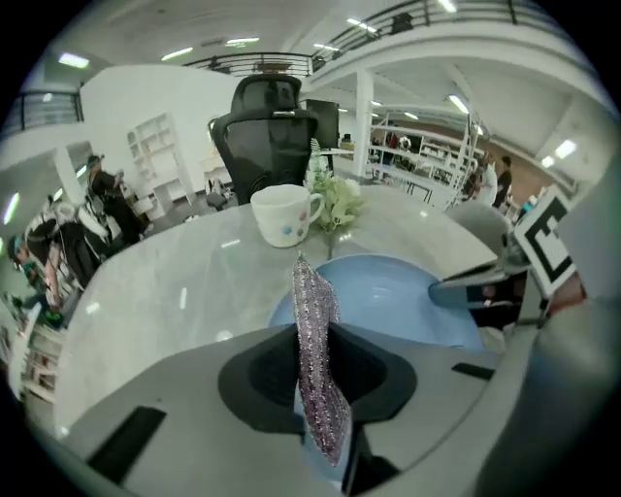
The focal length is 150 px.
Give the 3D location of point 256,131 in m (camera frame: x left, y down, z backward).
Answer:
(0.222, -0.466, -0.459)

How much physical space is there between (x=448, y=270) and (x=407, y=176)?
9.714ft

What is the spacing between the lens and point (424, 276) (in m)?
0.177

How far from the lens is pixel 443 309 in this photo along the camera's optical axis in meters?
0.153

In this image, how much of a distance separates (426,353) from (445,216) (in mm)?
513

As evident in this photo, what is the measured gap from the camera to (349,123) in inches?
135.57

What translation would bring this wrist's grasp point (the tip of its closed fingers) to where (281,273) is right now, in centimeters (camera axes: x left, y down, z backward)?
(5.7, -1.8, -11.3)

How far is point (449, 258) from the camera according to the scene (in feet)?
0.797

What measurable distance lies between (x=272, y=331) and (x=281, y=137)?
727mm

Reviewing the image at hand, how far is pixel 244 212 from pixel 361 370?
1.382 ft

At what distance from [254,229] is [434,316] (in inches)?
14.14

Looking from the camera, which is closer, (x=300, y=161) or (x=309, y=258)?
(x=309, y=258)

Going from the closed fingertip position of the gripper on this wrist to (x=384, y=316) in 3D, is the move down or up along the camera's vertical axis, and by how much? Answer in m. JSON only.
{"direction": "down", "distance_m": 0.031}

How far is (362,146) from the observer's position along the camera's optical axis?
8.345 feet

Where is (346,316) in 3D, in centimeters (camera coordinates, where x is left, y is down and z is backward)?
(-4.1, 8.1, -16.8)

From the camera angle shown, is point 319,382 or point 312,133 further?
point 312,133

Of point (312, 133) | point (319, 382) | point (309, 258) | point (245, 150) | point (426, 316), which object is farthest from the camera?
point (312, 133)

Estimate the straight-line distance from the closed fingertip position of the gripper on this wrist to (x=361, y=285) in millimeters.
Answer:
102

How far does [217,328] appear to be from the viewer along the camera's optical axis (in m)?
0.154

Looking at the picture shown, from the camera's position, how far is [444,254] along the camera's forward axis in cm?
25.1

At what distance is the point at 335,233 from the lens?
29.6cm

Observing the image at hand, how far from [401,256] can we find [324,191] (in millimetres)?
202

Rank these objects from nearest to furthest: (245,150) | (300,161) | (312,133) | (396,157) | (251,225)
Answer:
(251,225) < (245,150) < (312,133) < (300,161) < (396,157)

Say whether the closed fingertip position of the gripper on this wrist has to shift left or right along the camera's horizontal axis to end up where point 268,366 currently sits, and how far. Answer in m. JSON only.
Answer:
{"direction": "left", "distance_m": 0.031}

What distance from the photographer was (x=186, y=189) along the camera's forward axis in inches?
89.46

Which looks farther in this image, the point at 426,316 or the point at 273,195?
the point at 273,195

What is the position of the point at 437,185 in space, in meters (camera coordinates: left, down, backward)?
(-2.310, -1.214, -2.134)
